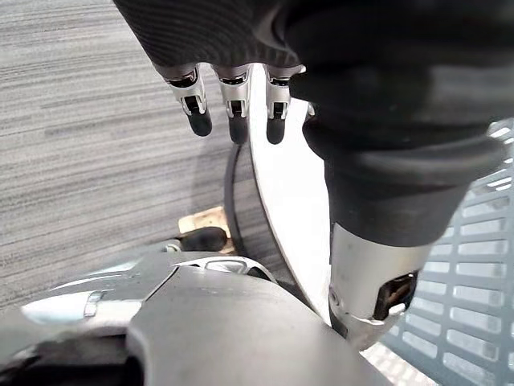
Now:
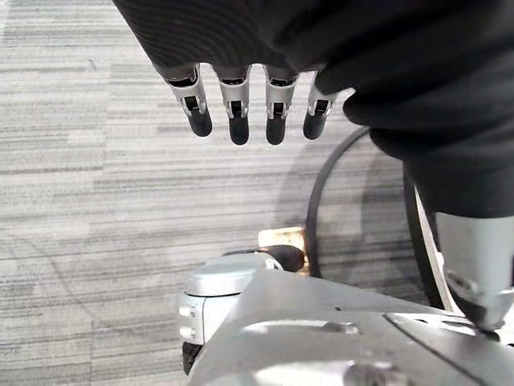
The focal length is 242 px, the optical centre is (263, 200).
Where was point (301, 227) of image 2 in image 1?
[220, 207]
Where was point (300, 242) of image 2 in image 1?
[221, 221]
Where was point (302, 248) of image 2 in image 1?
[224, 226]
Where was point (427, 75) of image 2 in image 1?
on the gripper
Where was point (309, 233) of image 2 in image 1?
[229, 211]
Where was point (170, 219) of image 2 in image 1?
[79, 226]
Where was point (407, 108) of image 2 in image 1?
on the gripper
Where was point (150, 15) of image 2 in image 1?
on the gripper
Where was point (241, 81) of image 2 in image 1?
on the gripper
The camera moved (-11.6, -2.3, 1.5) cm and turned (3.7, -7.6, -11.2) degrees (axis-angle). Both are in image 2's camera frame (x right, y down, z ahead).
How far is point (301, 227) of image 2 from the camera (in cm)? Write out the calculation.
In image 1: (220, 207)
Lens distortion: small
Corrected for the turn = (220, 207) rotated by (-3.7, 7.6, 11.2) degrees = (250, 217)
Parallax in x = 250 − 301 = -51 px
Pixels from centre = 250 − 263 = -13 px
Depth = (focal length × move right − pixels from centre × move ahead) ÷ parallax = (242 × (-11.6) − (-13) × 1.5) ÷ (-51) = (-2807.2 − (-19.5)) ÷ (-51) = -2787.7 ÷ (-51) = 54.7 cm
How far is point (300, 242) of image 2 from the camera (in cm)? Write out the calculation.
In image 1: (221, 221)
Lens distortion: small
Corrected for the turn = (221, 221) rotated by (-3.7, 7.6, 11.2) degrees = (248, 231)
Parallax in x = 248 − 300 = -52 px
Pixels from centre = 248 − 263 = -15 px
Depth = (focal length × move right − pixels from centre × move ahead) ÷ parallax = (242 × (-11.6) − (-15) × 1.5) ÷ (-52) = (-2807.2 − (-22.5)) ÷ (-52) = -2784.7 ÷ (-52) = 53.6 cm
